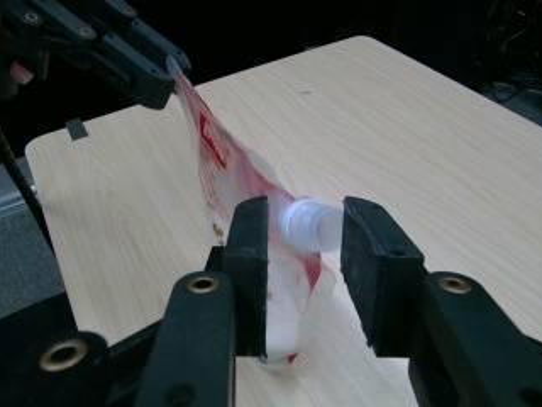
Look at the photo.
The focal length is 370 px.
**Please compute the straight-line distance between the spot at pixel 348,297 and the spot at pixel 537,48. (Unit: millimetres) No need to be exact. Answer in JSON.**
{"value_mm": 1953}

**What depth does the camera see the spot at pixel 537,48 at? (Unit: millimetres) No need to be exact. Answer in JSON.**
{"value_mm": 1676}

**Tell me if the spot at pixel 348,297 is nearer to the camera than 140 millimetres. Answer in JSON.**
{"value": false}

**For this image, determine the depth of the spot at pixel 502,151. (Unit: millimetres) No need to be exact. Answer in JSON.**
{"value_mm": 461}

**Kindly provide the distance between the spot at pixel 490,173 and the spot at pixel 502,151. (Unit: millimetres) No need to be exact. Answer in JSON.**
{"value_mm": 53}

